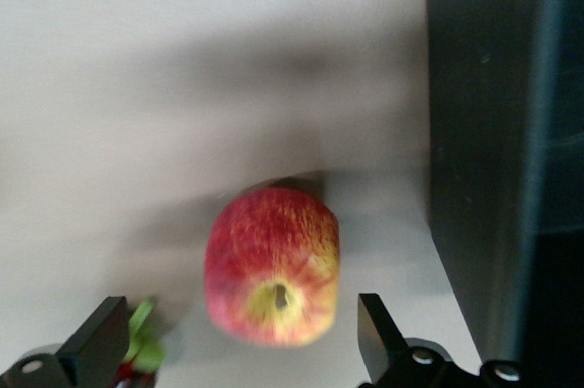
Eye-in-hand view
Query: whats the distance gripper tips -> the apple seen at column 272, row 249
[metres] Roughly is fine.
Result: 0.03 m from the fingertips.
